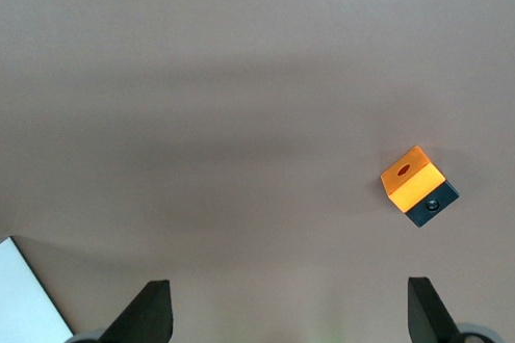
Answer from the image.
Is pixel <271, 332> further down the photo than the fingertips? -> Yes.
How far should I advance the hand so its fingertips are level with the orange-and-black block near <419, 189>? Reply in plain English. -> Measured along the approach axis, the fingertips are short of the orange-and-black block near <419, 189> by 36.3 cm.
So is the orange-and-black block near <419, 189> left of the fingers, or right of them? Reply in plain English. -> Relative to the gripper, the orange-and-black block near <419, 189> is on the right.
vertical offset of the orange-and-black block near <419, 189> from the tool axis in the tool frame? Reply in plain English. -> The up/down move of the end effector in its own frame that lines it up with the orange-and-black block near <419, 189> is 5.0 cm down.
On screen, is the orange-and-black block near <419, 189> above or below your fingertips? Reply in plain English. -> In the picture, the orange-and-black block near <419, 189> is above the fingertips.
